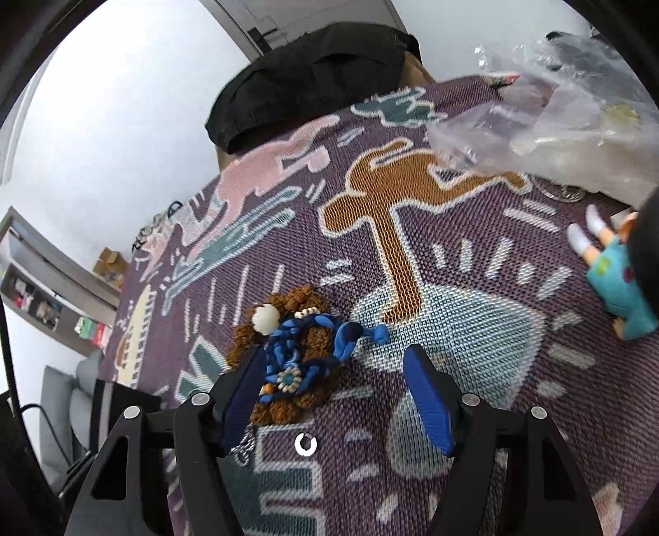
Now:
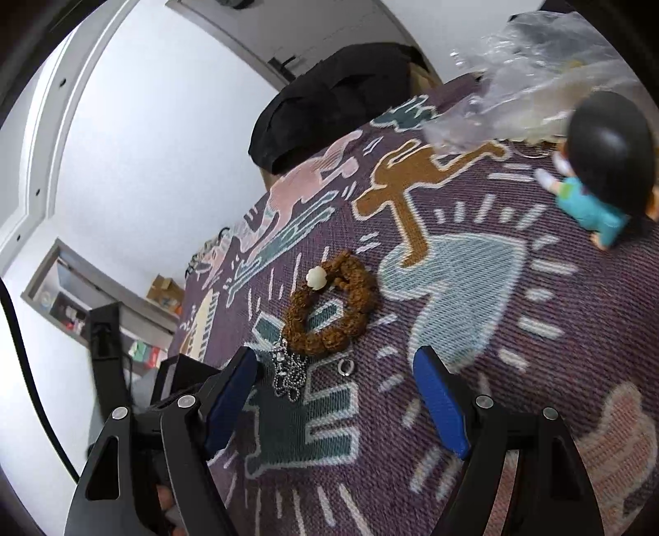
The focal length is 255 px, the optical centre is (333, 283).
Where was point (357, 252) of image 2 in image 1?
[322, 283]
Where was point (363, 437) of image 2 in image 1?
[330, 524]
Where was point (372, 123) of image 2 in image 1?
[352, 109]
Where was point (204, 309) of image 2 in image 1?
[141, 309]
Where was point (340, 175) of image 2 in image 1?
[306, 168]
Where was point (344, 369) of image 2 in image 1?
[304, 446]
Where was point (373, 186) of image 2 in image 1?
[347, 191]
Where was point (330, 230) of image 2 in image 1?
[287, 242]
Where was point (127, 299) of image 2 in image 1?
[74, 273]
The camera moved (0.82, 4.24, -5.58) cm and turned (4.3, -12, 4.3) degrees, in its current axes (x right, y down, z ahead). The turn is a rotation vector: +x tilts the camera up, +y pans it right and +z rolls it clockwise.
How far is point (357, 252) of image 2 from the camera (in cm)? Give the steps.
In image 1: (322, 283)
Lens distortion: small
With the camera's turn undone = (322, 283) rotated by (-4.3, 12, -4.3) degrees = (377, 301)
Shift in y = 301 - 252 = 49 px
Pixels from centre = 301 - 283 = 18 px
Depth = (focal length × move down - pixels from centre × move ahead) / shift = (255 × 4.24 - 18 × (-5.58)) / 49 = (1081.2 - (-100.44)) / 49 = 1181.64 / 49 = 24.1 cm
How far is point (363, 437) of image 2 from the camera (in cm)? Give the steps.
In image 1: (330, 524)
Lens distortion: too large to triangulate
Depth ≈ 13.7 cm
